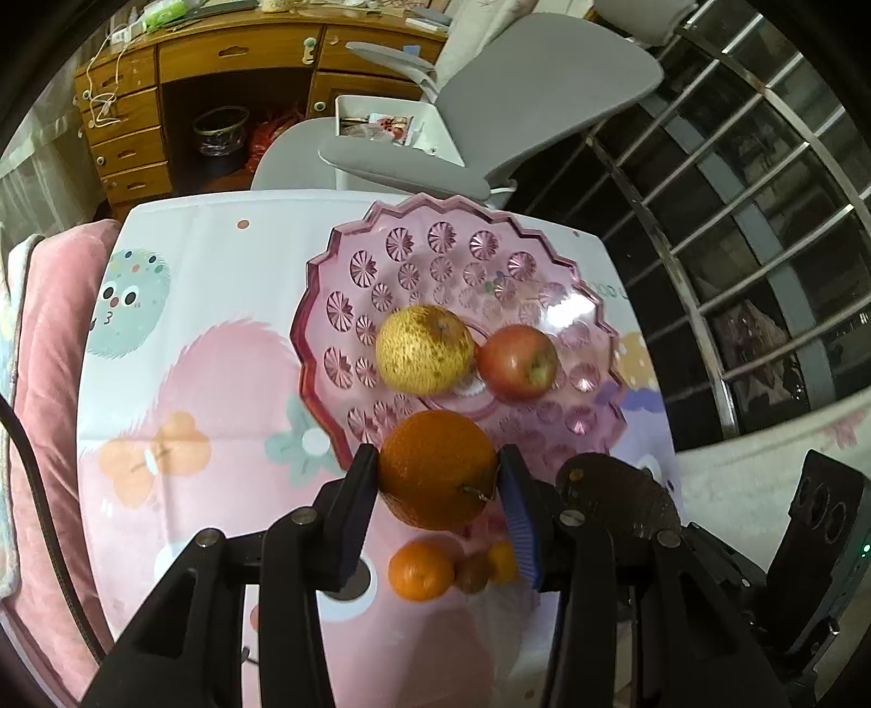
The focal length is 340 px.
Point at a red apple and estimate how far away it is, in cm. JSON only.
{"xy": [517, 362], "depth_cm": 25.1}
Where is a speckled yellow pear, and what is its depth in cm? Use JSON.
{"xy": [423, 349], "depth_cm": 22.0}
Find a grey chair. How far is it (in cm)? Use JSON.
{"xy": [490, 109], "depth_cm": 48.6}
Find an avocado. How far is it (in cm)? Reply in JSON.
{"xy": [615, 490], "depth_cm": 12.8}
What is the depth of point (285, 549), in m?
0.062
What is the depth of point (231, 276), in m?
0.251
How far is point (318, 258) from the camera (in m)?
0.208
